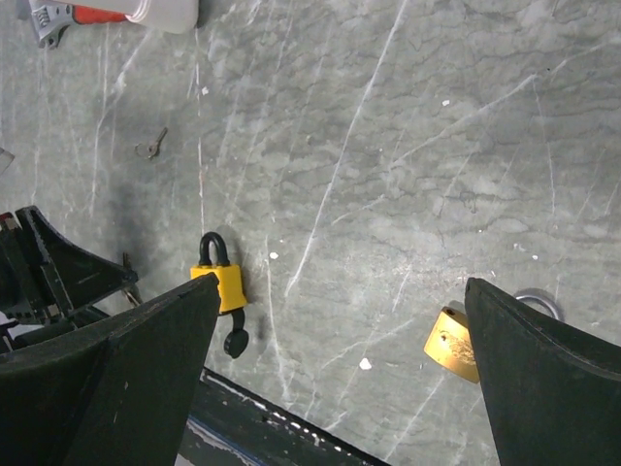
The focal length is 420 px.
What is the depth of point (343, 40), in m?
0.259
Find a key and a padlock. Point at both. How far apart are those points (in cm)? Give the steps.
Key: at (149, 150), depth ≈ 38.8 cm
Padlock: at (229, 301), depth ≈ 33.3 cm
Offset in the image plane ≈ 15.8 cm
Depth offset = 38.8 − 33.3 = 5.5 cm
Straight-line distance = √(offset in the image plane² + depth offset²) = √(15.8² + 5.5²) = 16.7 cm
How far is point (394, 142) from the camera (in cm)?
25.4
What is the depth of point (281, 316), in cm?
33.5
